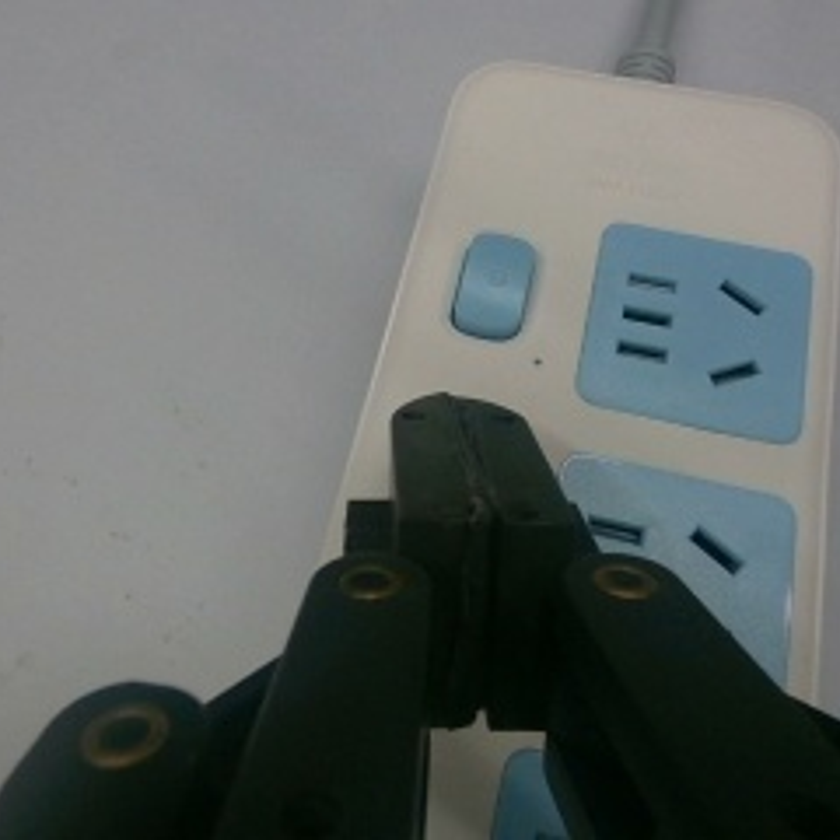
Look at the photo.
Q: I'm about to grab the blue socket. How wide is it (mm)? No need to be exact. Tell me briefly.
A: For the blue socket, the width is 33 mm.
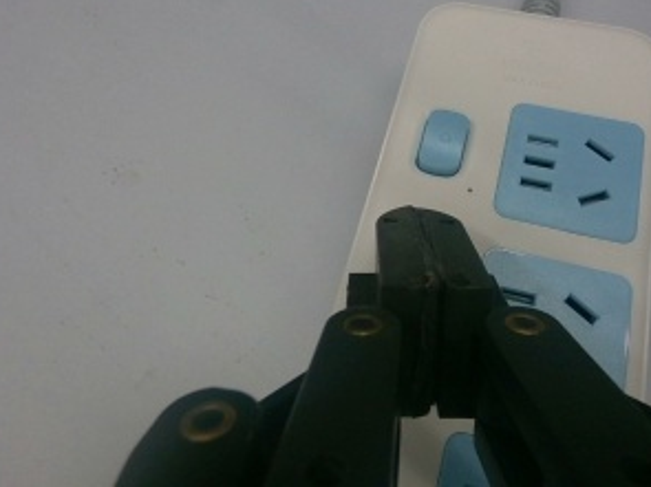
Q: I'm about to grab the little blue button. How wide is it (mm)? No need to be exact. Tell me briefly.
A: For the little blue button, the width is 11 mm.
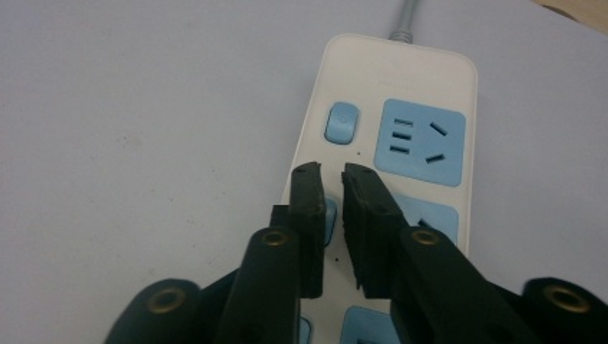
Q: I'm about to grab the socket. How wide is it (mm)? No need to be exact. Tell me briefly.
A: For the socket, the width is 33 mm.
